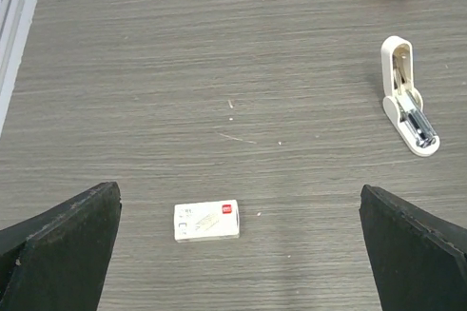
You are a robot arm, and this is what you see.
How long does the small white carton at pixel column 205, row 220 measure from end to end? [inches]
2.2in
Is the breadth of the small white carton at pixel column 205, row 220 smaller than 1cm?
Nope
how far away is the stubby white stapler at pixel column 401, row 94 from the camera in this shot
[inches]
15.1in
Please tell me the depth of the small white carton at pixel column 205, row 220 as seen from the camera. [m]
0.355m
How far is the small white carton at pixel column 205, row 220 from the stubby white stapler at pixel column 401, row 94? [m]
0.214m
